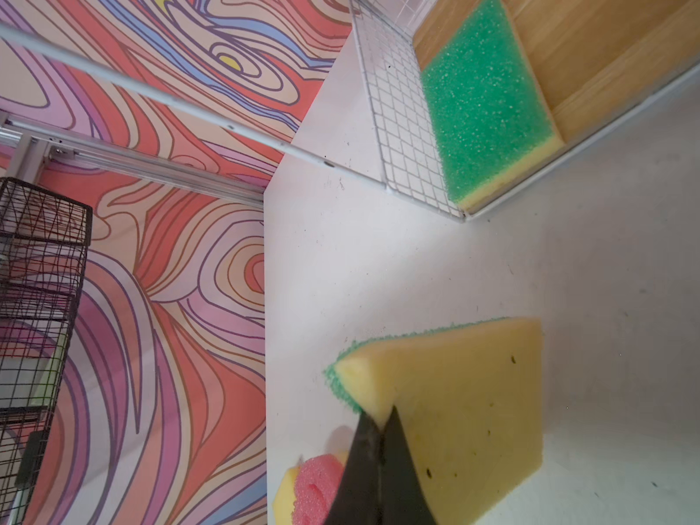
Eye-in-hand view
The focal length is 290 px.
Prompt: Which of the two, the pink sponge near <317, 482> or point <118, 318>, is further from the camera? Answer in a sentence.
Response: Given the pink sponge near <317, 482> and point <118, 318>, the farther one from the lens is point <118, 318>.

Prompt: Depth to the green-topped sponge near <454, 400>, please. Answer in a sentence.
Response: In camera coordinates, the green-topped sponge near <454, 400> has a depth of 101 millimeters.

Prompt: Identify whichever of point <148, 212> and point <36, 419> lies farther from the camera. Answer in a sentence.
Response: Ranking point <148, 212> and point <36, 419> by depth, the farther comes out as point <148, 212>.

